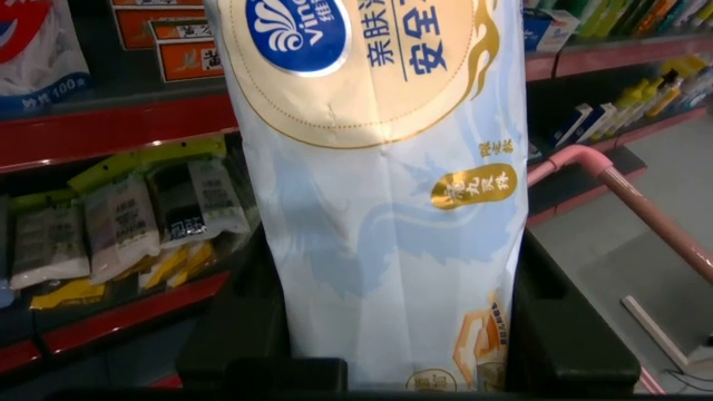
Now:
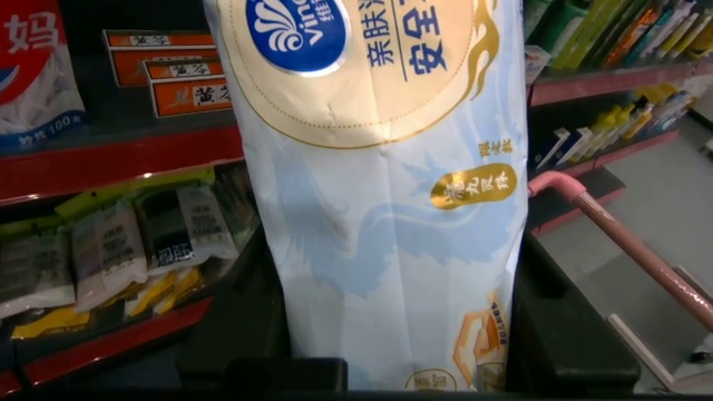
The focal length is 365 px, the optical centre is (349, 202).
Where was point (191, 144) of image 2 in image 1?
[200, 110]
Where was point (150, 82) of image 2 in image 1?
[157, 43]
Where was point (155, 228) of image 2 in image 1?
[167, 202]
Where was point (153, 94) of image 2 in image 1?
[160, 56]
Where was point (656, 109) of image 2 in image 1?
[685, 84]
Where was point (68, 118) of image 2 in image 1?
[72, 81]
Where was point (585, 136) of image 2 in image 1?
[608, 112]
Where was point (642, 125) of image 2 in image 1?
[669, 101]
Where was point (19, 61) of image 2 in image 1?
[17, 15]
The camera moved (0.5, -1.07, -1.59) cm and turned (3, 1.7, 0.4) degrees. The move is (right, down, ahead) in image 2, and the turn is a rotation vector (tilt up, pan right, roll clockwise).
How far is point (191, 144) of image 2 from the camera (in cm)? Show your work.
In image 1: (200, 110)
Lens distortion: small
Without the rotation = (200, 110) rotated by (-3, -1.7, -0.4) degrees = (188, 130)
Disparity in y = 130 - 144 = -14 px
Pixels from centre = 130 - 202 = -72 px
Depth = (focal length * move down - pixels from centre * move ahead) / disparity = (365 * (-1.07) - (-72) * (-1.59)) / (-14) = (-390.55 - 114.48) / (-14) = -505.03 / (-14) = 36.1 cm
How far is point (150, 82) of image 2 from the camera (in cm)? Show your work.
In image 1: (157, 43)
Lens distortion: small
Without the rotation = (157, 43) rotated by (-3, -1.7, -0.4) degrees = (146, 64)
Disparity in y = 64 - 82 = -18 px
Pixels from centre = 64 - 202 = -138 px
Depth = (focal length * move down - pixels from centre * move ahead) / disparity = (365 * (-1.07) - (-138) * (-1.59)) / (-18) = (-390.55 - 219.42) / (-18) = -609.97 / (-18) = 33.9 cm
